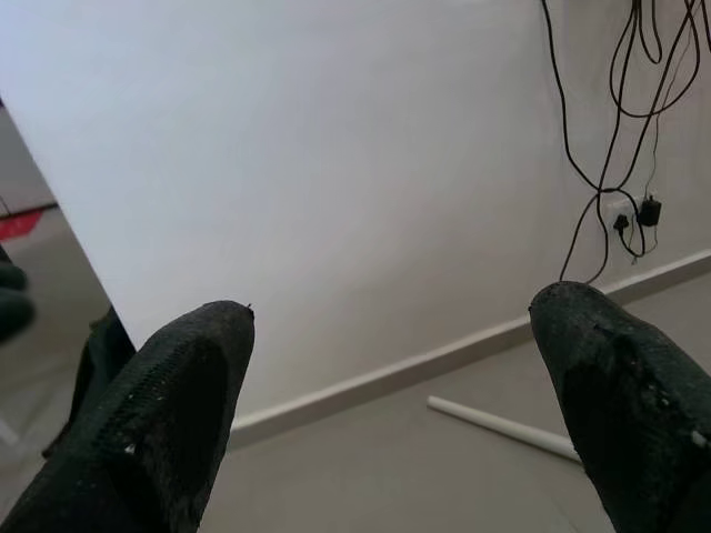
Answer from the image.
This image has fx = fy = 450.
### The point at (614, 428) vs the white rod at (501, 425): is the first one nearer the camera? True or false?
True

### The point at (670, 110) vs the point at (636, 461): is the first one nearer the camera? True or false?
False

### The point at (371, 258) vs the point at (178, 436): is the first one nearer the camera? True or false?
False

### Find the distance between the point at (238, 237) and the camera. Reply in plain English.
The depth is 0.827 m.

### Give me the depth of the point at (657, 40). Reply in plain English.
0.898 m from the camera.

### How much distance lies between the white rod at (501, 425) and the point at (614, 428), point to point? Reply in plain English.
Around 0.958 m, point to point.

